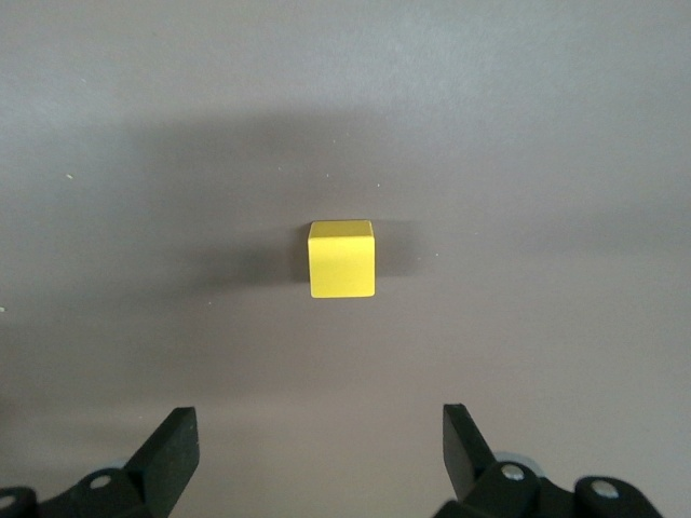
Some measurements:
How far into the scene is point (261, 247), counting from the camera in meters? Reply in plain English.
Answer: 0.367m.
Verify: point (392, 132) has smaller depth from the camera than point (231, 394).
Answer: Yes
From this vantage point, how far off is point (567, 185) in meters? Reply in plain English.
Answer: It's about 0.346m away.
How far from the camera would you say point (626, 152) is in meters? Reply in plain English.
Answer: Somewhere near 0.336m.
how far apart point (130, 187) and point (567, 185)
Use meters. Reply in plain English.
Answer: Approximately 0.365m.
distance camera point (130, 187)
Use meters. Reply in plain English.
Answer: 0.348m from the camera.
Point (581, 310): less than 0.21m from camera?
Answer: No
